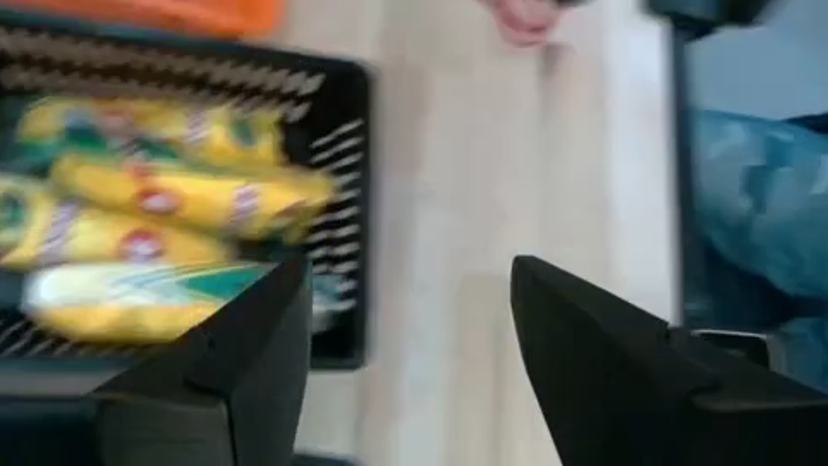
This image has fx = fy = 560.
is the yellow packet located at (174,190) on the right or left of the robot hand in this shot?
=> left
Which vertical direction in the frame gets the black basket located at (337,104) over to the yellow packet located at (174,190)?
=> down
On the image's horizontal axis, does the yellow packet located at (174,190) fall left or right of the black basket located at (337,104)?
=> left
